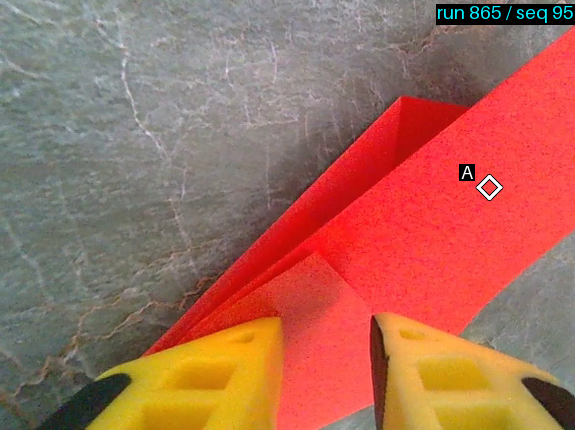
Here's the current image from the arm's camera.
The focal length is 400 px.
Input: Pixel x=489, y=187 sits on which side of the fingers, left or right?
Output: right
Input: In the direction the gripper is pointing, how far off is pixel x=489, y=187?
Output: 3.8 cm
